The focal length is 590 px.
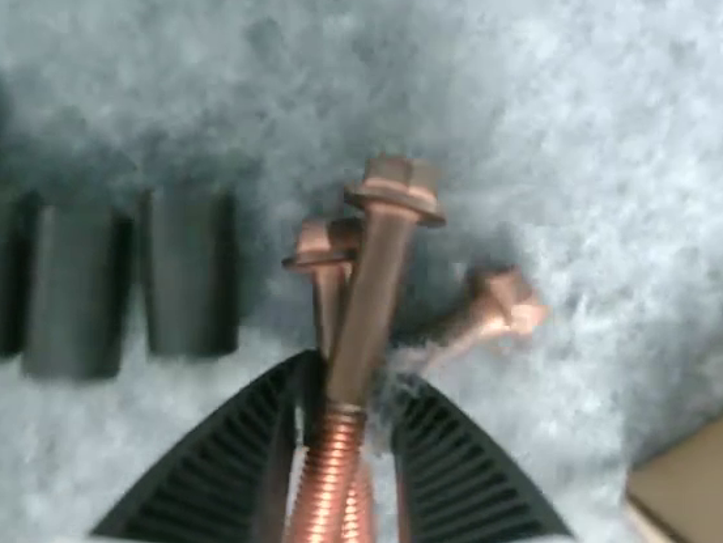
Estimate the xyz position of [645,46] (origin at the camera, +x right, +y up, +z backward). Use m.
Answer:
(0.064, 0.051, -0.131)

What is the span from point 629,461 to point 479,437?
0.064 meters

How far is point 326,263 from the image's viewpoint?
0.115 m

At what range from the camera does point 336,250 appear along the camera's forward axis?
0.115m

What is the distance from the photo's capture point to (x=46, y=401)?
0.129m

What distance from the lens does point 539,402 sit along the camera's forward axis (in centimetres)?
13.8

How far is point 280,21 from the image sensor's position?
4.83 inches

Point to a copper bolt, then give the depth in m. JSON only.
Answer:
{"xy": [370, 276], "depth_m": 0.106}

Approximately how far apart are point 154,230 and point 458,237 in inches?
2.52

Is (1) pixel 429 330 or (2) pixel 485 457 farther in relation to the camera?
(1) pixel 429 330

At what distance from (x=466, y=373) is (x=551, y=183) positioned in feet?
0.156

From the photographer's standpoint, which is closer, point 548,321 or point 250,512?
point 250,512

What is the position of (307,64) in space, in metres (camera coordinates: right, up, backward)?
(-0.011, 0.044, -0.124)

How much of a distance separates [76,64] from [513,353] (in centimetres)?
11.2

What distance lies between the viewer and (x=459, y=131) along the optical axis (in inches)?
5.08

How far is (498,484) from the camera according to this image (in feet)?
0.299

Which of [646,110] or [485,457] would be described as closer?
[485,457]

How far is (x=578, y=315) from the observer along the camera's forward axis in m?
0.137
